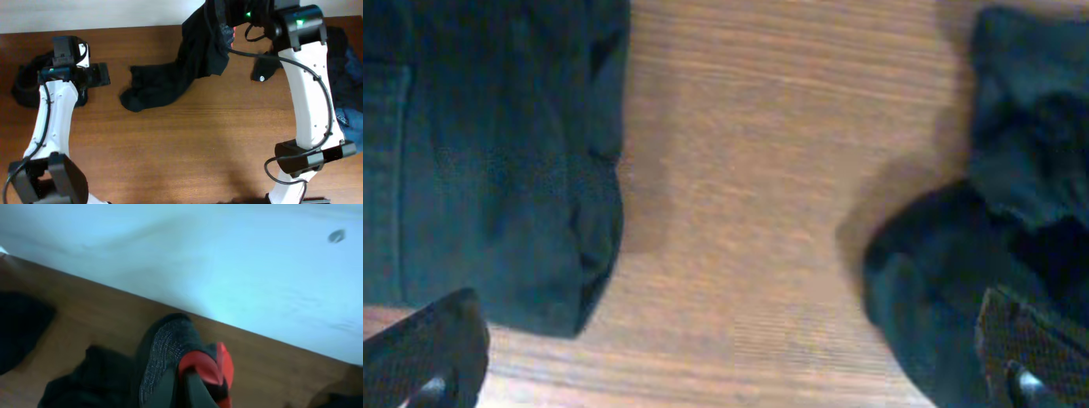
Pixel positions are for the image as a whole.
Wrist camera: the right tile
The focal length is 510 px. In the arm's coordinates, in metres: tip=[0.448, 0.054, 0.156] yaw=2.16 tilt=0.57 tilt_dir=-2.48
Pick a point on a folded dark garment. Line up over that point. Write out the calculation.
Folded dark garment: pixel (423, 87)
Where the gripper would land: (748, 236)
Gap right in the image ≈ -0.113 m
Gap up in the image ≈ 0.059 m
Image right, in the arm's axes = (cos(yaw), sin(yaw)) = (cos(2.16), sin(2.16)) = (-0.556, 0.831)
Image up, in the arm's axes = (-sin(yaw), cos(yaw)) = (-0.831, -0.556)
Move = gap right × image right + gap up × image up = -0.113 × (-0.556, 0.831) + 0.059 × (-0.831, -0.556) = (0.014, -0.127) m
New position = tip + move = (0.448, 0.054) + (0.014, -0.127) = (0.462, -0.073) m
Distance to move = √(0.014² + (-0.127)²) = 0.128 m
Lined up before moving (within 0.02 m)? 0.128 ≥ 0.02, so no
